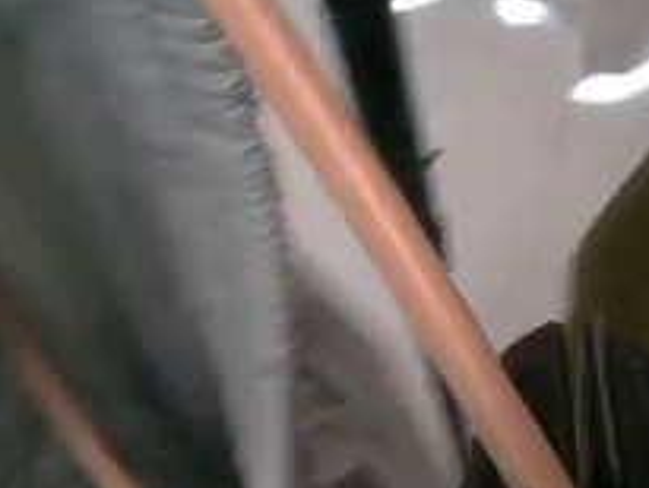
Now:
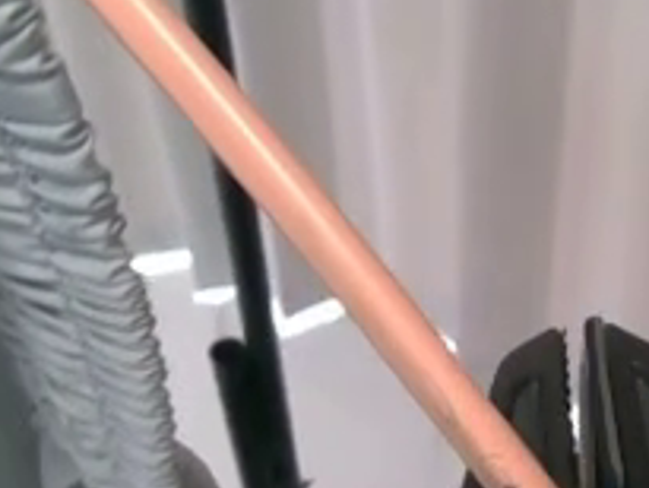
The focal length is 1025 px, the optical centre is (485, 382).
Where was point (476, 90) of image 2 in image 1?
out of view
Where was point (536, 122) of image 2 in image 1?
out of view
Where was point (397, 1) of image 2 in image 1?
out of view
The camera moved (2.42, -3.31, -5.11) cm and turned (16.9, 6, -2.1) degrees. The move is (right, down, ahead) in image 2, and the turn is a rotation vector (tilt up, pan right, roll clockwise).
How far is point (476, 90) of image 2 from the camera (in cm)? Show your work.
Same point in image 1: out of view, so can't triangulate
Depth by eye ~ 128.4 cm
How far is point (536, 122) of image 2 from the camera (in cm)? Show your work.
Same point in image 1: out of view, so can't triangulate
Depth by eye ~ 126.6 cm
